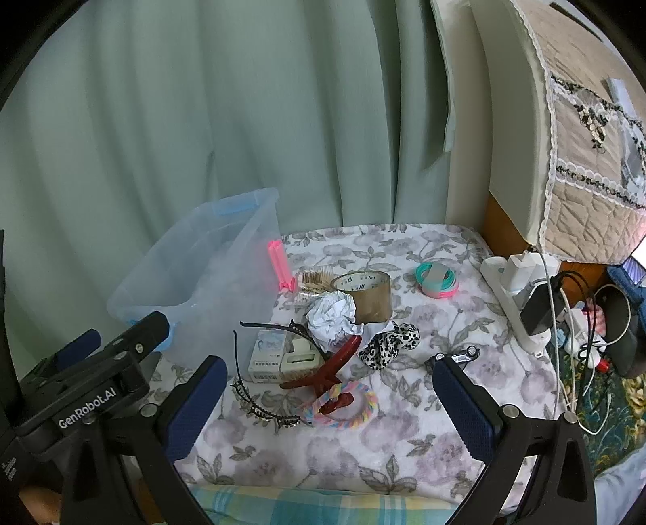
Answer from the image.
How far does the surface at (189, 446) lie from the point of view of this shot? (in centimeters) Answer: 6.5 centimeters
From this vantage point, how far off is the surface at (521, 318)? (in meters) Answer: 0.273 meters
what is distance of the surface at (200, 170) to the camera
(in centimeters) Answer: 45.2 centimeters
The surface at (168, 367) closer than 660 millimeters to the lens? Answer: yes
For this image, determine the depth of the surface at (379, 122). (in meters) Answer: 0.364 meters
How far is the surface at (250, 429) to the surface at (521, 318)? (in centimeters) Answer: 39.8 centimeters
